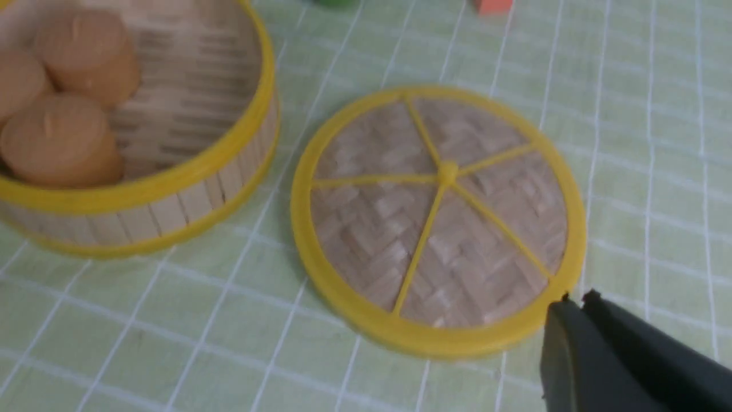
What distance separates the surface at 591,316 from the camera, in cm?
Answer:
10
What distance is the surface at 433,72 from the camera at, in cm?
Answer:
49
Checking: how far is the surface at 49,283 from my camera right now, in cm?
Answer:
35
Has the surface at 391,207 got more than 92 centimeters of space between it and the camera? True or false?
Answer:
False.
